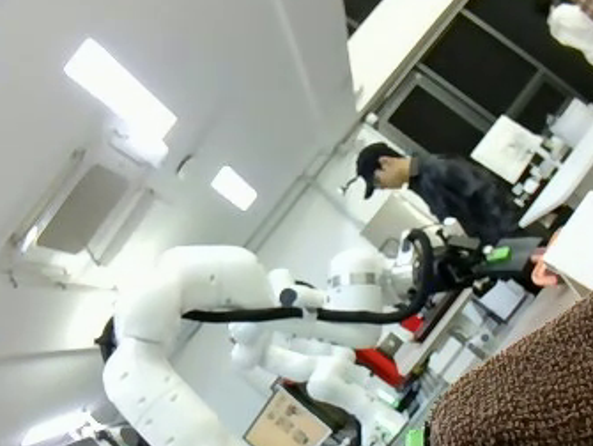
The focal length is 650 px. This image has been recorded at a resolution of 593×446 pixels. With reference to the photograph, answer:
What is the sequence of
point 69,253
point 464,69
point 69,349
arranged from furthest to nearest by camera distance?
point 464,69 → point 69,349 → point 69,253

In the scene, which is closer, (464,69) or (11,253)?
(11,253)

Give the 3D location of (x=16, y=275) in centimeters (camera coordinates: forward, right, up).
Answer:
(299.4, -138.5, -23.7)

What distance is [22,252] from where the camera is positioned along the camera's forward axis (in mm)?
2922

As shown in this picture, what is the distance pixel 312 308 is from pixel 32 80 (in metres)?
1.680

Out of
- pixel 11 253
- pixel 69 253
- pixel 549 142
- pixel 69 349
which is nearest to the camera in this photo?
pixel 11 253

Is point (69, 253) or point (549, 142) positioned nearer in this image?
point (69, 253)

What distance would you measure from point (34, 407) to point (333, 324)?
11.791 ft

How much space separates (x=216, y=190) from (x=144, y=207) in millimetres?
878

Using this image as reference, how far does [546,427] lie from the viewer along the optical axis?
108mm

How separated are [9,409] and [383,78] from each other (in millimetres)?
4380

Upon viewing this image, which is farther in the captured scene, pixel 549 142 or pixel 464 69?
pixel 464 69

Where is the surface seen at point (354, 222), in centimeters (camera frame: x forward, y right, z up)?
(624.6, 56.4, 1.3)

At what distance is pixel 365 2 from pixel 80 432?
183.78 inches

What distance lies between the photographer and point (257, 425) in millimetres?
3199

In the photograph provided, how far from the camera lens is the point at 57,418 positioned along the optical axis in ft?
14.880

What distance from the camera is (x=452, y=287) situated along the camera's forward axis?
3.627 ft

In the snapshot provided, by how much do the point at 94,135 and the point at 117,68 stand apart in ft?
1.164

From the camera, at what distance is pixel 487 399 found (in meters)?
0.117

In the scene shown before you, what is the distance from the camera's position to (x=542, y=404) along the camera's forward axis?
0.111 m

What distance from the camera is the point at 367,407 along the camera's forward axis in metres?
2.329

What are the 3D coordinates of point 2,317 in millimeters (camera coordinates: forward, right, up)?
(3093, -1526, -465)

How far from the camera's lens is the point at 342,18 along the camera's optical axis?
176.37 inches
